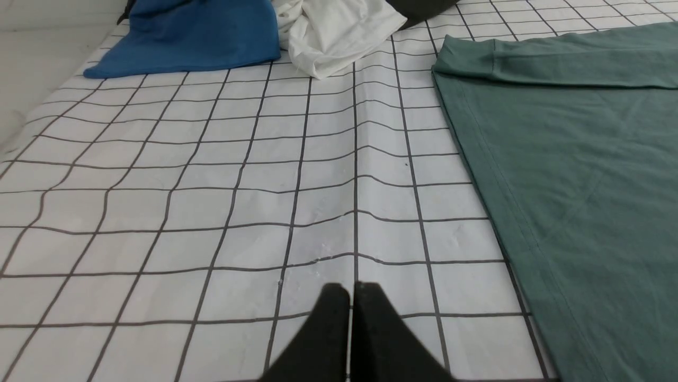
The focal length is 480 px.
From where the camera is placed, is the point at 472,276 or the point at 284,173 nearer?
the point at 472,276

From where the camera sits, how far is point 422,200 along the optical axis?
1.125 feet

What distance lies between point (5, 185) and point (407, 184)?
1.025ft

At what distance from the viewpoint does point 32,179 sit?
0.382 metres

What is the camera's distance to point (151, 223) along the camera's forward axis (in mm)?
342

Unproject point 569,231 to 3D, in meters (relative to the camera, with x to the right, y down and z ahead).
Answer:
(0.146, 0.022, 0.307)

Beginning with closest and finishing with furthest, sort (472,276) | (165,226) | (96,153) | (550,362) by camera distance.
(550,362) → (472,276) → (165,226) → (96,153)

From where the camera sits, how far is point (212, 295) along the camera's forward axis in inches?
11.30

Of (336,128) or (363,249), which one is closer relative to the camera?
(363,249)

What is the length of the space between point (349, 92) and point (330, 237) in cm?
21.2

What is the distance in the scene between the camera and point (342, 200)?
13.35 inches

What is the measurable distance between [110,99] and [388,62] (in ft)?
0.964

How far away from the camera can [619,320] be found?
0.837ft

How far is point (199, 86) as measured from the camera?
513 mm

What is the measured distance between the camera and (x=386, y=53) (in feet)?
1.770

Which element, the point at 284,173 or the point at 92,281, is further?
the point at 284,173

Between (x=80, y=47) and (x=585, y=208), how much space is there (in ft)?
2.135

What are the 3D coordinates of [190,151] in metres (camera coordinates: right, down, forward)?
(-0.130, -0.039, 0.412)

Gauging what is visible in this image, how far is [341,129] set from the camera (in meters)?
0.425

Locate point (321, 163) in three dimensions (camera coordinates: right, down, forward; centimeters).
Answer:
(-1.6, -2.7, 38.7)

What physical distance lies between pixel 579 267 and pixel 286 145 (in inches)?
9.57

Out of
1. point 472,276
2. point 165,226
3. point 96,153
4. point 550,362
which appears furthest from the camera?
point 96,153

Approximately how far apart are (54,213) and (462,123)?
330 mm
